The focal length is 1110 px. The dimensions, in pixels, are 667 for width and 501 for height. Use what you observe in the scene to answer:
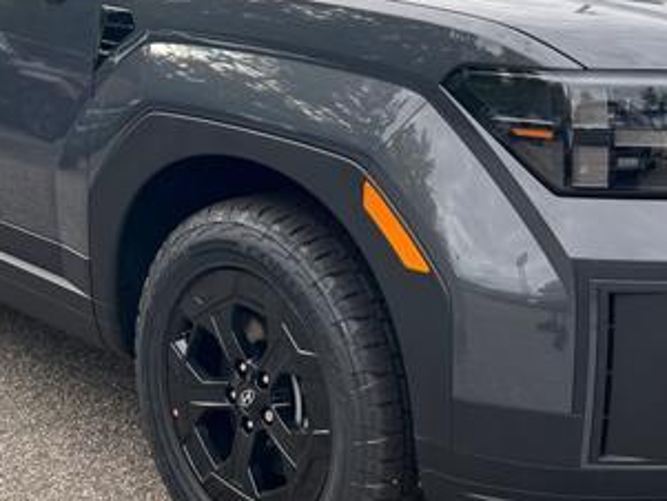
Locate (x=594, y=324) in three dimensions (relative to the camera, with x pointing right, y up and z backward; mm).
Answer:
(425, -120, -1791)

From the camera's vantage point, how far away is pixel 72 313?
9.21 ft

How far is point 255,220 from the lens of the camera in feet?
7.24

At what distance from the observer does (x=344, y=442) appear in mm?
2063

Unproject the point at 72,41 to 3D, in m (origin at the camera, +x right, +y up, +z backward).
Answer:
(-0.62, 0.50, -2.62)

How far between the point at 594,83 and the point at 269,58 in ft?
2.22

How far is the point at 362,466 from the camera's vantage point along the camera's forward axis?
2050mm

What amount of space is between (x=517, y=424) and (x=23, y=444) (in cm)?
171

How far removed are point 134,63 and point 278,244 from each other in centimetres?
61

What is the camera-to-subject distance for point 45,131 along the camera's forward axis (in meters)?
2.72

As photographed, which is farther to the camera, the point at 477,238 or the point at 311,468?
the point at 311,468

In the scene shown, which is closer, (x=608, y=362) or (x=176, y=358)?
(x=608, y=362)

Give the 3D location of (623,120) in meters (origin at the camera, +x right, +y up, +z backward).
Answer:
(0.48, 0.21, -1.80)

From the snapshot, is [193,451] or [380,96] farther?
[193,451]

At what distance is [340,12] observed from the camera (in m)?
2.07

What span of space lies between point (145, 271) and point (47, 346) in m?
1.33

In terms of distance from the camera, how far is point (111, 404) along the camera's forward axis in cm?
338

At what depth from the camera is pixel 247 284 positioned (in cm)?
224

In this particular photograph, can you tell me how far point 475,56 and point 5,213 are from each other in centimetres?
159

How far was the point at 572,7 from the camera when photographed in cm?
206

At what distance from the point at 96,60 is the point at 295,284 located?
835 mm
